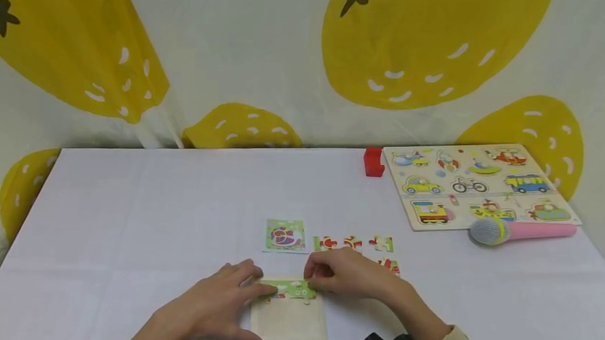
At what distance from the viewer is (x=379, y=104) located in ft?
2.260

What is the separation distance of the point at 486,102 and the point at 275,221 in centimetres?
46.4

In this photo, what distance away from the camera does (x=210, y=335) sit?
405 millimetres

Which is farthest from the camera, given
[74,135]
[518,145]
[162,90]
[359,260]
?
[518,145]

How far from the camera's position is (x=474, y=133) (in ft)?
2.534

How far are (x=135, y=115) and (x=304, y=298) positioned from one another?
0.485 metres

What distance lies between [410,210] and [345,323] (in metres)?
0.258

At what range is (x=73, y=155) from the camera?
68.1 centimetres

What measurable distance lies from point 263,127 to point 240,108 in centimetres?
7.6

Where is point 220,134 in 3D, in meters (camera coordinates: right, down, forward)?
(-0.174, -0.083, 0.716)

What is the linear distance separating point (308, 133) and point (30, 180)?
576 millimetres

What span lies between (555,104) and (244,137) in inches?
22.63

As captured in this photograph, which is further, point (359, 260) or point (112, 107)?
point (112, 107)

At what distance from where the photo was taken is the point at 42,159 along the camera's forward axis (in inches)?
25.49

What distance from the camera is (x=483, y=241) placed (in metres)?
0.596

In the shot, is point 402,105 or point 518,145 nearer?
point 402,105

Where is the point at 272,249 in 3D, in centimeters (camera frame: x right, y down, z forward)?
(-5.1, 15.0, 56.9)

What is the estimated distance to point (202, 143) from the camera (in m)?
0.726

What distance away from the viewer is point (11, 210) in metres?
0.557

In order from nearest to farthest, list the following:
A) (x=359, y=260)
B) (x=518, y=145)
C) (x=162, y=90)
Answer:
(x=359, y=260), (x=162, y=90), (x=518, y=145)

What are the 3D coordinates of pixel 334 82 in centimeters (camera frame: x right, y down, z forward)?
(5.5, -17.4, 63.8)

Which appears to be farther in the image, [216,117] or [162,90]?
[216,117]

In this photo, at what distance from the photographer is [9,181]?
0.560m
